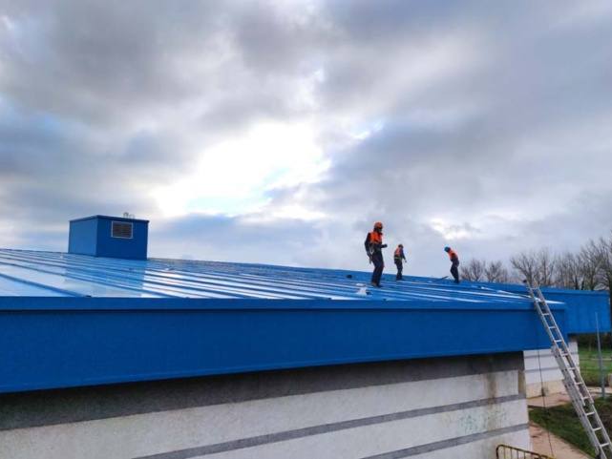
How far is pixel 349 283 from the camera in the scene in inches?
477

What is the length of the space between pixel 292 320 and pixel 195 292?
1222mm

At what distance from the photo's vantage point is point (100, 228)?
16372 millimetres

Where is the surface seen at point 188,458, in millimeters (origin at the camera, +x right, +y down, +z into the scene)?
(-1093, 2136, 5168)

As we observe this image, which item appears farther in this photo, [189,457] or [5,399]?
[189,457]

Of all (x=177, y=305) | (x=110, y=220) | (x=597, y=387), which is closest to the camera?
(x=177, y=305)

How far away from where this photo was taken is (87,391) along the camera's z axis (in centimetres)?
470

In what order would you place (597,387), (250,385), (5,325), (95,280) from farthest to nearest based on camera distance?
1. (597,387)
2. (95,280)
3. (250,385)
4. (5,325)

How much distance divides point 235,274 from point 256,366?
23.0 feet

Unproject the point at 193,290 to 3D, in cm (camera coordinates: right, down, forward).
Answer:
(-127, 69, 628)

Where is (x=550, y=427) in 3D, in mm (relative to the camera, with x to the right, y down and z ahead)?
(6675, 5425, 14879)

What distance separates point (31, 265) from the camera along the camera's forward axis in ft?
32.4

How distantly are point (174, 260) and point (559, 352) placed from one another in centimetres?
1317

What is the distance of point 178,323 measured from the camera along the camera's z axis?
474cm

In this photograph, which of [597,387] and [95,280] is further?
[597,387]

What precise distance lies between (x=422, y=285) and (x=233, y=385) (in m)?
8.80

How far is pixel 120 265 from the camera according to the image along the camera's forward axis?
12263 mm

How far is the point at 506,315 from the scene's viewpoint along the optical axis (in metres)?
7.59

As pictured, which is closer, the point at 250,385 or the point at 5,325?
the point at 5,325

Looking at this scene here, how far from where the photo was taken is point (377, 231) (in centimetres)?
1064

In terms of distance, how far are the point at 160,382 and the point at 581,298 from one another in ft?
65.3

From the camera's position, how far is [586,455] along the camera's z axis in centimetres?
1242

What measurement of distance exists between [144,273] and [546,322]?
660 cm
